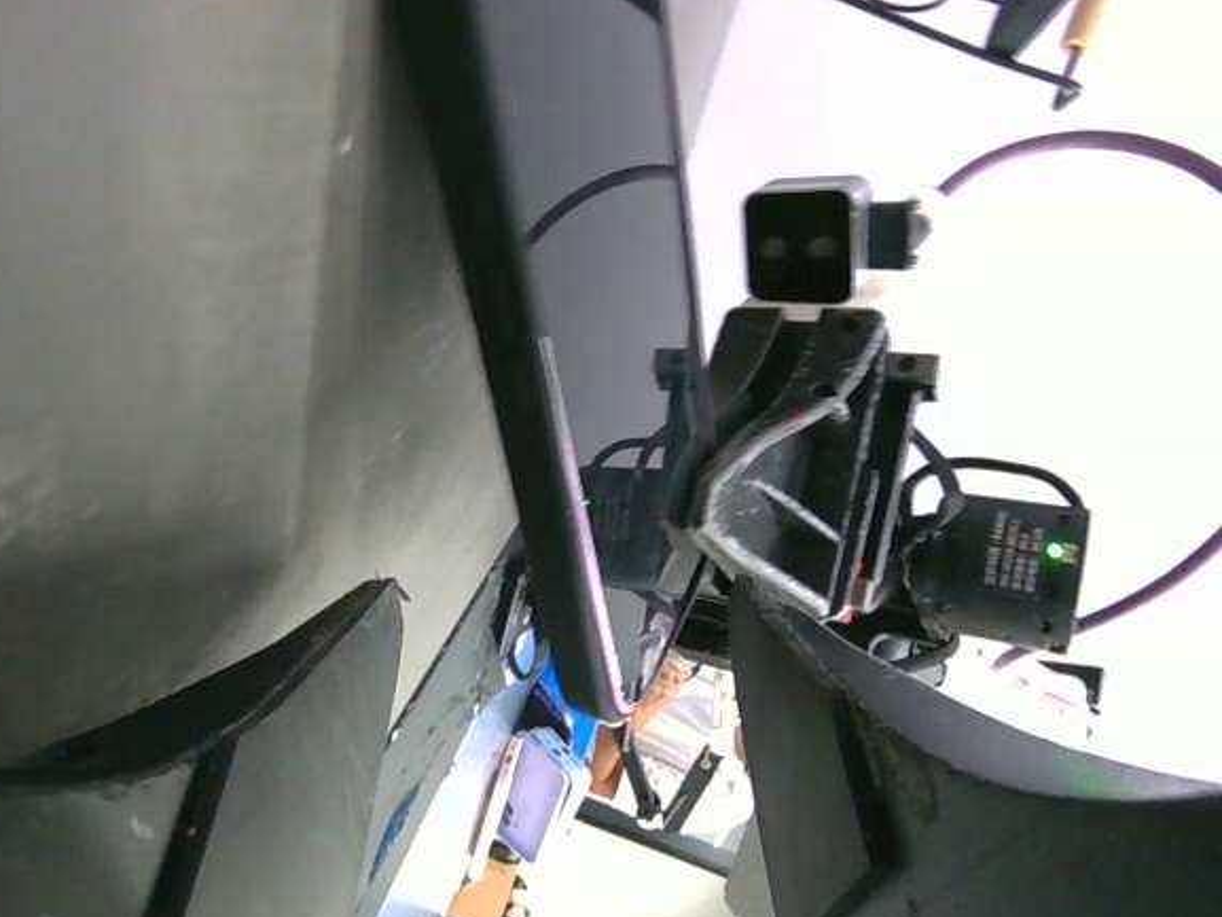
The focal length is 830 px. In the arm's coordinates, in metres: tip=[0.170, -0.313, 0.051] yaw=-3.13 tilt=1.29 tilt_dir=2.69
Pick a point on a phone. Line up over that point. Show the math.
Phone: at (541, 77)
Where the gripper would land: (560, 597)
Error right in the image ≈ 0.065 m (measured parallel to the ground, though from here the point appears left of the landing spot)
Error up in the image ≈ 0.048 m
Image right, in the arm's axes = (cos(yaw), sin(yaw)) = (cos(-3.13), sin(-3.13)) = (-1.000, -0.012)
Image up, in the arm's axes = (-sin(yaw), cos(yaw)) = (0.012, -1.000)
Move = error right × image right + error up × image up = 0.065 × (-1.000, -0.012) + 0.048 × (0.012, -1.000) = (-0.064, -0.049) m
Goal = tip + move = (0.170, -0.313) + (-0.064, -0.049) = (0.106, -0.362) m
Distance to move = √((-0.064)² + (-0.049)²) = 0.081 m
Lined up before the move (within 0.02 m)? 0.081 ≥ 0.02, so no
